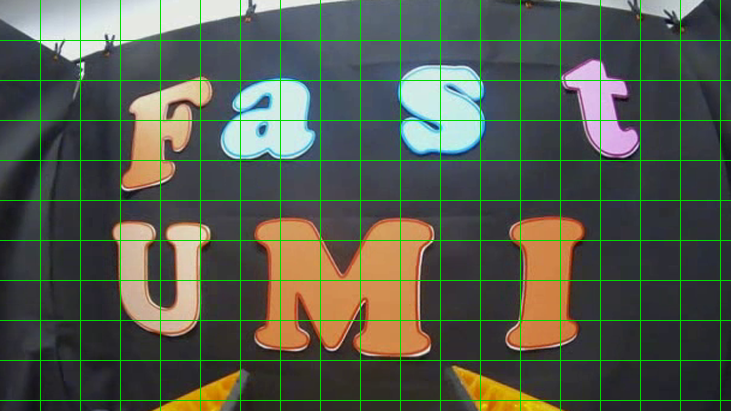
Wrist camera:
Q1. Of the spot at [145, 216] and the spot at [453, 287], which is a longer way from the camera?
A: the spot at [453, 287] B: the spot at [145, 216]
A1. B: the spot at [145, 216]

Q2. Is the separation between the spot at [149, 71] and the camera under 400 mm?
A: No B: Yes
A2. A: No

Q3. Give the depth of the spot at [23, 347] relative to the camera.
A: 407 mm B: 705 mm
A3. B: 705 mm

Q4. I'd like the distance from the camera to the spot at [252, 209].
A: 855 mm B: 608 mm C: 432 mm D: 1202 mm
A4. A: 855 mm

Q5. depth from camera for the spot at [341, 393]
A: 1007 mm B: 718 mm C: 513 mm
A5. B: 718 mm

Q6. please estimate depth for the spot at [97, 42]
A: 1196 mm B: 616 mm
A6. A: 1196 mm

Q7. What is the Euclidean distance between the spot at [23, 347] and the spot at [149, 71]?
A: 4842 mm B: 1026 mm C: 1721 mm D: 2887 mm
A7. B: 1026 mm

